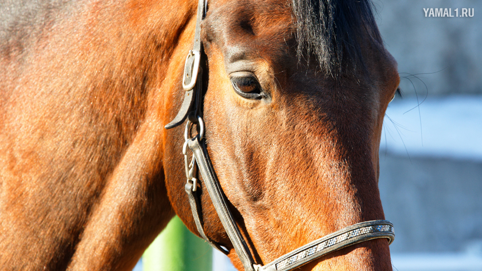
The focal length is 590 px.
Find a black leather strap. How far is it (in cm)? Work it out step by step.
Location: (197, 216)
Endpoints: (186, 182), (225, 254)
Size in the image = √((225 − 186)² + (254 − 182)²) = 82 px
True size ≈ 10.0 cm
Distance from the camera = focal length × true size ÷ size in the image = 590 × 10.0 ÷ 82 = 72.0 cm
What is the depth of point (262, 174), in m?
0.668
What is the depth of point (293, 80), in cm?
66.5
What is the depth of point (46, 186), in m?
0.749
